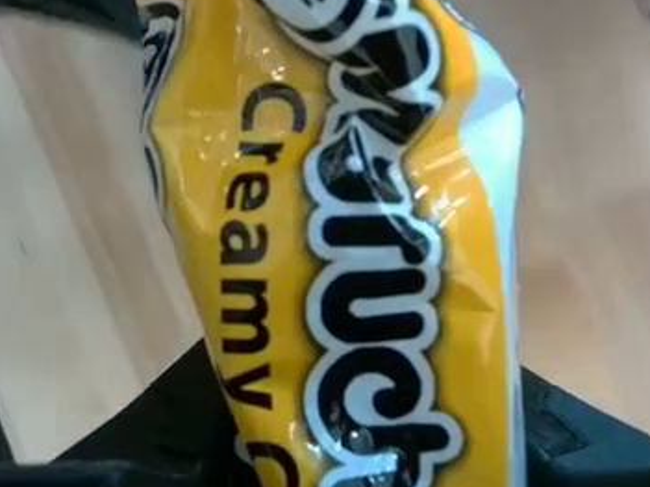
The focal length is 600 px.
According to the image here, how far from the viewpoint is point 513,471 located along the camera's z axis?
0.062 metres

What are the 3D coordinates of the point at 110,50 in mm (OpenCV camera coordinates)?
(-81, -73, 222)

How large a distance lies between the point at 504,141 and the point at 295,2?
2.6cm

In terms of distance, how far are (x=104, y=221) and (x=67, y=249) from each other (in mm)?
20

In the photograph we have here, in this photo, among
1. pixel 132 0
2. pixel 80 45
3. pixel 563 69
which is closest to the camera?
pixel 132 0

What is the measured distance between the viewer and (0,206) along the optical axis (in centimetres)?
23.8

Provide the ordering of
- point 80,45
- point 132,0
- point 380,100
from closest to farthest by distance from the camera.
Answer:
point 380,100 → point 132,0 → point 80,45

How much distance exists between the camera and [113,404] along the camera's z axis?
0.765ft

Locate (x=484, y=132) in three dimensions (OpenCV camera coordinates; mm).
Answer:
(16, -11, 62)

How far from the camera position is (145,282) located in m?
0.226

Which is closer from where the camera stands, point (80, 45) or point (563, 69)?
point (563, 69)

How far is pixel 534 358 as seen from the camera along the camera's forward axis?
0.650 feet

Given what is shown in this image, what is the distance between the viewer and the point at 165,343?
0.226 meters

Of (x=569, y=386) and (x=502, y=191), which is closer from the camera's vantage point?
(x=502, y=191)

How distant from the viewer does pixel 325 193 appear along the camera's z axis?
59 mm

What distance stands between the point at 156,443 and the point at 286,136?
3.4 cm

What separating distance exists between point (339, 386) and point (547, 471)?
2.2 centimetres

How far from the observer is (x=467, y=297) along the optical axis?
5.9 cm

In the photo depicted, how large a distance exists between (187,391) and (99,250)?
0.173 metres

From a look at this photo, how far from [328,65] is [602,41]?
0.157m

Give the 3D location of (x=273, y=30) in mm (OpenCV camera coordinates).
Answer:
(-5, -22, 62)

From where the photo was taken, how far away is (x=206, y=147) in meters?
0.063
